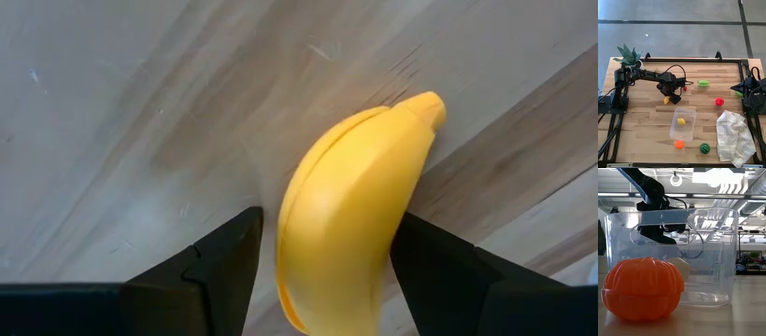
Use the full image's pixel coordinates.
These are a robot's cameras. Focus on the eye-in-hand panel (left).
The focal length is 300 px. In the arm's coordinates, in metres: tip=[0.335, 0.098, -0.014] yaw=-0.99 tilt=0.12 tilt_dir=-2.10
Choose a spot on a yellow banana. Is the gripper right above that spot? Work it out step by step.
Yellow banana: pixel (350, 205)
Spot straight below the gripper: (329, 223)
Gap right in the image: about 0.002 m
Gap up in the image: about 0.020 m
Image right, in the arm's axes = (cos(yaw), sin(yaw)) = (cos(-0.99), sin(-0.99)) = (0.549, -0.836)
Image up, in the arm's axes = (-sin(yaw), cos(yaw)) = (0.836, 0.549)
Move = gap right * image right + gap up * image up = 0.002 * (0.549, -0.836) + 0.020 * (0.836, 0.549) = (0.018, 0.009) m
Goal = tip + move = (0.335, 0.098) + (0.018, 0.009) = (0.353, 0.107) m
Length of the move = sqrt(0.018^2 + 0.009^2) = 0.02012 m
Lined up (within 0.02 m)? 0.02012 >= 0.02, so no
